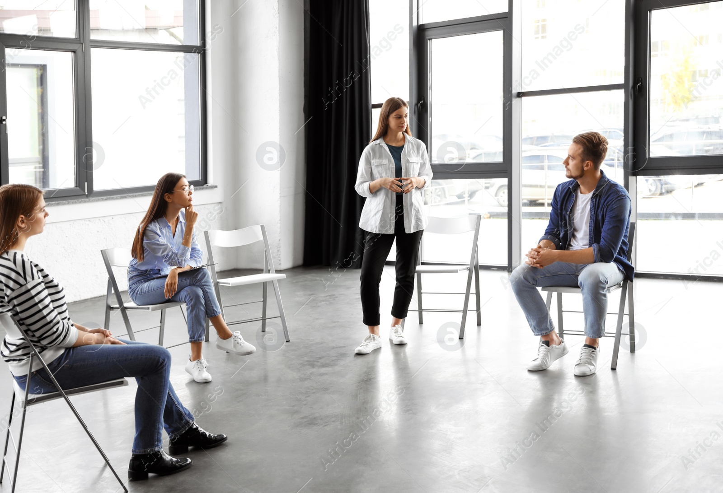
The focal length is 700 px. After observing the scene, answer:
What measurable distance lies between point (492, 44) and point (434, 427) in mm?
4417

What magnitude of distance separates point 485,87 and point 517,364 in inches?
137

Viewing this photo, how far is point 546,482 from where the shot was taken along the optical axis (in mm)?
2178

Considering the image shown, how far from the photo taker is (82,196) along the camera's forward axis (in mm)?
5305

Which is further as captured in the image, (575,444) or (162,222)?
(162,222)

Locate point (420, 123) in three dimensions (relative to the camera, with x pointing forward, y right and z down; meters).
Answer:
(6.57, 0.55, -1.15)

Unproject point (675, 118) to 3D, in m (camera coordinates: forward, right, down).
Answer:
(5.54, 2.48, -1.01)

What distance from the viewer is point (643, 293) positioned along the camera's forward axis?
514cm

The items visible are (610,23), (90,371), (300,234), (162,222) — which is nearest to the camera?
(90,371)

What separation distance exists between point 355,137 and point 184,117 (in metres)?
1.56

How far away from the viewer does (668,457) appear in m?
2.33

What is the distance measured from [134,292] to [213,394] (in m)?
0.70

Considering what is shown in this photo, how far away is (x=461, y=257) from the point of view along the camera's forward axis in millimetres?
6566

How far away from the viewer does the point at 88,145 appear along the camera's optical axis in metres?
5.33

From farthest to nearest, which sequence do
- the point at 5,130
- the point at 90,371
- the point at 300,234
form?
the point at 300,234 → the point at 5,130 → the point at 90,371

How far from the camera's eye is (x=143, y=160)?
5.82 meters

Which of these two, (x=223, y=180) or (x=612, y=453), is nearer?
(x=612, y=453)

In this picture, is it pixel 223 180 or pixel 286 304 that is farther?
pixel 223 180

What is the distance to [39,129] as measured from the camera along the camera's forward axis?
5.02m

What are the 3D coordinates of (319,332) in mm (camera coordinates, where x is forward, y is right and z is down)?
(4227, -255, 519)

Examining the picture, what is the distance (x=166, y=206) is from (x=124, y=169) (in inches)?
98.0

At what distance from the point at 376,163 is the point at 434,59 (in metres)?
3.09

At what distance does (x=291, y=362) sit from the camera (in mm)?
3600
